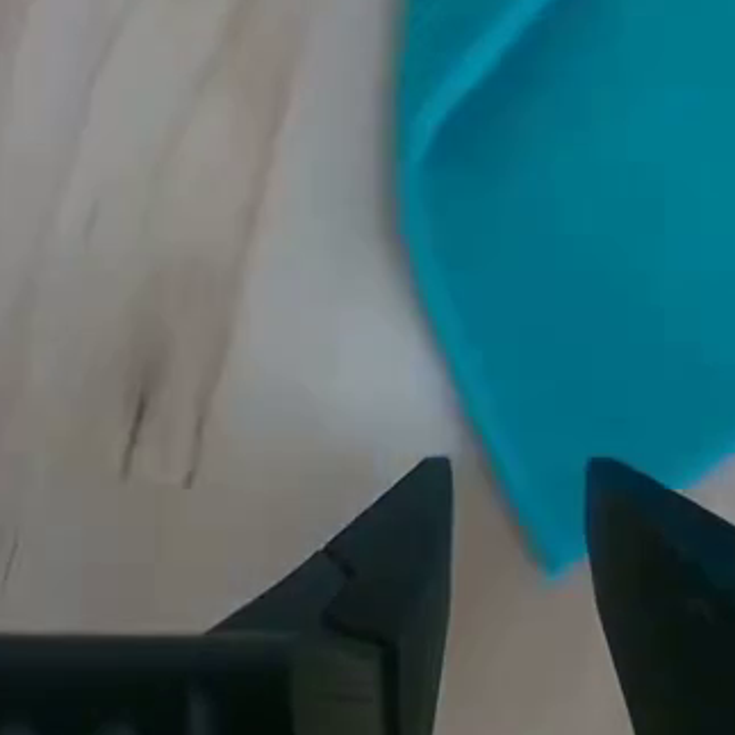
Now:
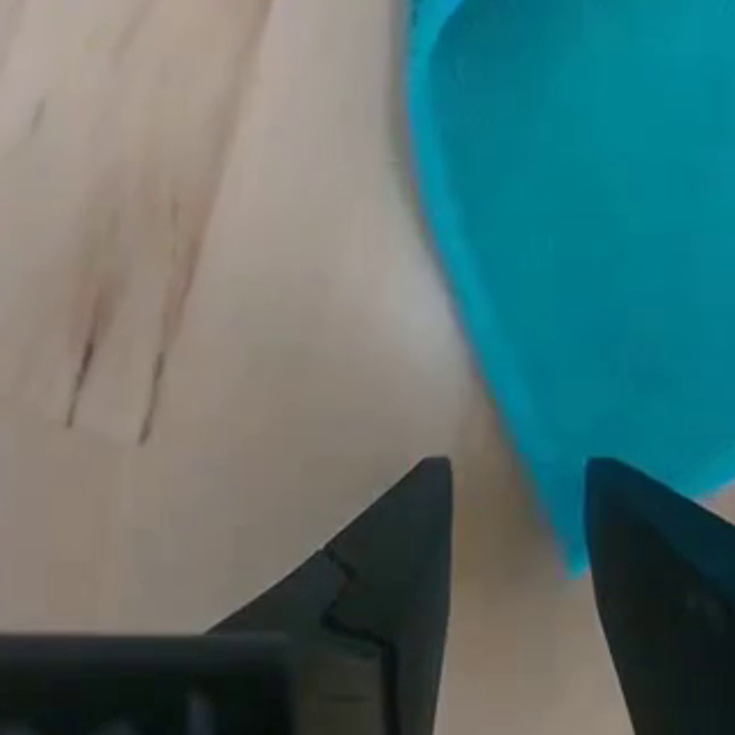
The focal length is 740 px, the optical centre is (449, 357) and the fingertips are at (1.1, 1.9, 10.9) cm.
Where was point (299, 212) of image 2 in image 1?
[310, 296]
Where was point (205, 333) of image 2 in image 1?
[237, 395]
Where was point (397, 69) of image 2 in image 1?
[389, 173]
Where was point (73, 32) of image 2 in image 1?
[121, 151]
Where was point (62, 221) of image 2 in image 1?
[114, 307]
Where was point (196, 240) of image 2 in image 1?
[228, 322]
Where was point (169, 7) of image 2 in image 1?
[200, 128]
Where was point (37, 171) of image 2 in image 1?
[92, 267]
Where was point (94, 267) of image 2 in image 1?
[141, 345]
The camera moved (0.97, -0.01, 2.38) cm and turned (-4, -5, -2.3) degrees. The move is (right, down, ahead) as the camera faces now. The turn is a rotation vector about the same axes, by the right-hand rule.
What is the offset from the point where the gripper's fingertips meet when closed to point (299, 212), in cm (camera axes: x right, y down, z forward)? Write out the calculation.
Same point in image 1: (310, 296)
Lens distortion: small
With the camera's turn undone = (310, 296) rotated by (4, 5, 2.3) degrees = (379, 240)
Disparity in x = 379 − 299 = 80 px
Pixels from centre = 379 − 449 = -70 px
Depth = (focal length × move right − pixels from centre × move ahead) ÷ disparity = (740 × 0.97 − (-70) × 2.38) ÷ 80 = (717.8 − (-166.6)) ÷ 80 = 884.4 ÷ 80 = 11.1 cm
Right of the camera = (x − centre x) × depth ÷ focal length = (299 − 449) × 11.1 ÷ 740 = -2.2 cm
Down from the camera = (y − centre y) × depth ÷ focal length = (212 − 357) × 11.1 ÷ 740 = -2.2 cm
Offset = (right, down, depth) − fingertips = (-2.2, -2.2, 11.1) − (1.1, 1.9, 10.9) = (-3.3, -4.1, 0.2) cm
Is that point where the fingertips would close? no
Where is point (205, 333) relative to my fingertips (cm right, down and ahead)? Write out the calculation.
Same point in image 1: (237, 395)
Lens distortion: small
With the camera's turn undone = (237, 395) rotated by (4, 5, 2.3) degrees = (305, 336)
Disparity in x = 305 − 205 = 100 px
Pixels from centre = 305 − 449 = -144 px
Depth = (focal length × move right − pixels from centre × move ahead) ÷ disparity = (740 × 0.97 − (-144) × 2.38) ÷ 100 = (717.8 − (-342.72)) ÷ 100 = 1060.52 ÷ 100 = 10.6 cm
Right of the camera = (x − centre x) × depth ÷ focal length = (205 − 449) × 10.6 ÷ 740 = -3.5 cm
Down from the camera = (y − centre y) × depth ÷ focal length = (333 − 357) × 10.6 ÷ 740 = -0.3 cm
Offset = (right, down, depth) − fingertips = (-3.5, -0.3, 10.6) − (1.1, 1.9, 10.9) = (-4.6, -2.2, -0.3) cm
Is that point where the fingertips would close? no
